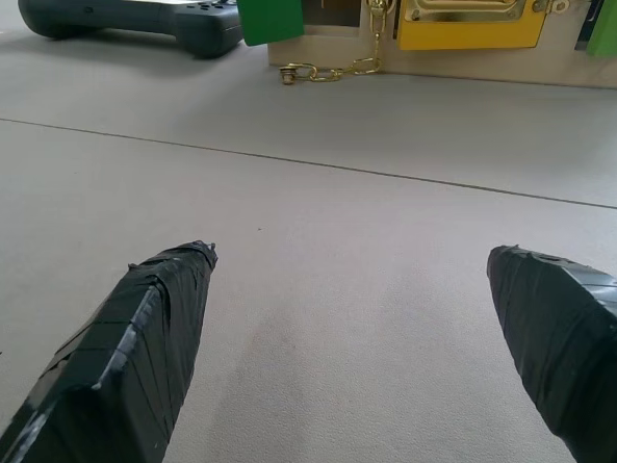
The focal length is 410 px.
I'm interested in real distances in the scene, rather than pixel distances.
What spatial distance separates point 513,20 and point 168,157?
0.250m

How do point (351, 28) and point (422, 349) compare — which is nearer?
point (422, 349)

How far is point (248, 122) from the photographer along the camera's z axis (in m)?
0.270

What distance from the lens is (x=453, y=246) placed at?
17.5cm

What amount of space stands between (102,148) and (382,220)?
0.174 meters

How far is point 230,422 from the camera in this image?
11.7 cm

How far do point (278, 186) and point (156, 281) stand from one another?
0.142 metres

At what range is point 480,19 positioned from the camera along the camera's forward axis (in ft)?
0.915

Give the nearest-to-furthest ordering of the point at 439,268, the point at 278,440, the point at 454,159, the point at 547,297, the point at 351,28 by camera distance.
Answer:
the point at 547,297, the point at 278,440, the point at 439,268, the point at 454,159, the point at 351,28

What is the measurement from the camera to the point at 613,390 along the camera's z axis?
2.43 inches

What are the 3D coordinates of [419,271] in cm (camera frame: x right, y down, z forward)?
(4.4, 1.6, 16.3)

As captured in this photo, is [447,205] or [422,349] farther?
[447,205]

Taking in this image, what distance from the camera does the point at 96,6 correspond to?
1.259 feet

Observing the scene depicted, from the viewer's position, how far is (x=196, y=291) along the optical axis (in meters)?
0.092

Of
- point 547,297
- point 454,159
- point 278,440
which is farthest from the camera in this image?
point 454,159

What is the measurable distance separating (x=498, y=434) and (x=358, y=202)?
0.116m

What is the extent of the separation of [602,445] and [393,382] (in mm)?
67

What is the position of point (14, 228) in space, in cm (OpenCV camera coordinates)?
(-13.5, -0.1, 18.5)

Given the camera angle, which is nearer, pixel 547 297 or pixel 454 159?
pixel 547 297

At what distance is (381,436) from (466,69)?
0.956ft

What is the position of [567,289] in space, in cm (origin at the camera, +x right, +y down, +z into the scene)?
(4.6, 1.0, 7.2)

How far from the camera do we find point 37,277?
161 millimetres

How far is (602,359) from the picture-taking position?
2.43 inches
